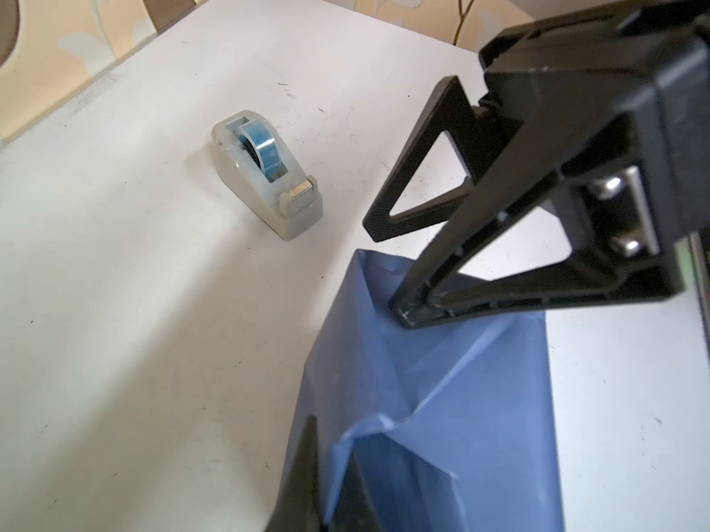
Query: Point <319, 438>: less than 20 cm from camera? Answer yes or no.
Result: Yes.
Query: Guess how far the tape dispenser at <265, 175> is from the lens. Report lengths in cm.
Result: Approximately 26.2 cm.
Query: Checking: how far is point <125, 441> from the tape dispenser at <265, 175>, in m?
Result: About 0.216 m.
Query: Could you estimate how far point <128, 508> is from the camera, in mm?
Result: The camera is 174 mm from point <128, 508>.
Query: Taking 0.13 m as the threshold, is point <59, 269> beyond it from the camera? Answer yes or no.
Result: Yes.
